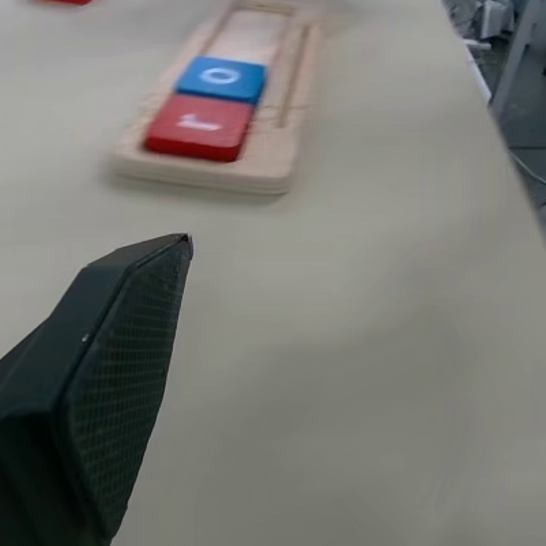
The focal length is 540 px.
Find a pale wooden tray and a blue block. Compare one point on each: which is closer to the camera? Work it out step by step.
Pale wooden tray: pixel (274, 34), depth ≈ 26.0 cm
Blue block: pixel (211, 76), depth ≈ 20.3 cm
Depths: 20.3 < 26.0
Closer: blue block
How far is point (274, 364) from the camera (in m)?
0.118
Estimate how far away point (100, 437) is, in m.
0.063
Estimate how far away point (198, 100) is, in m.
0.189
